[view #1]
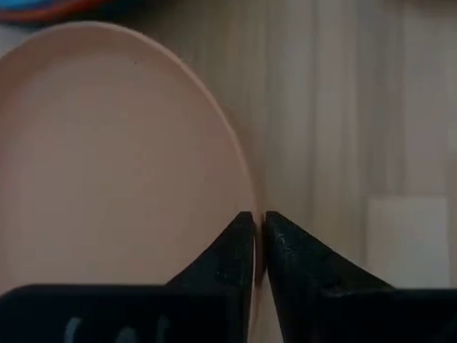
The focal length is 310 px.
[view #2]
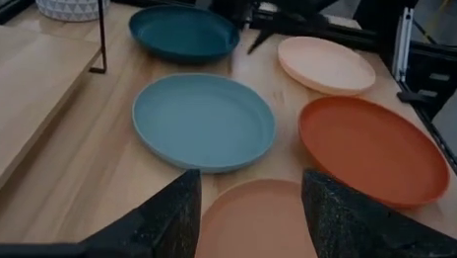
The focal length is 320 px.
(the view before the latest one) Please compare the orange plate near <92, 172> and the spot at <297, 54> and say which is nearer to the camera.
The orange plate near <92, 172> is nearer the lens.
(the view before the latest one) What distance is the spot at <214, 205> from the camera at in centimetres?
Depth: 12.6 centimetres.
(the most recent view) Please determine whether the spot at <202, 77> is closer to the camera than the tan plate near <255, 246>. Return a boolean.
false
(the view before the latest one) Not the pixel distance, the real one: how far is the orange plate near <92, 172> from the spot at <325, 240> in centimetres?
12.6 centimetres or so.
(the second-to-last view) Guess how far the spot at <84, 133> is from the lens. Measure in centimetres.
It's about 15.1 centimetres away.
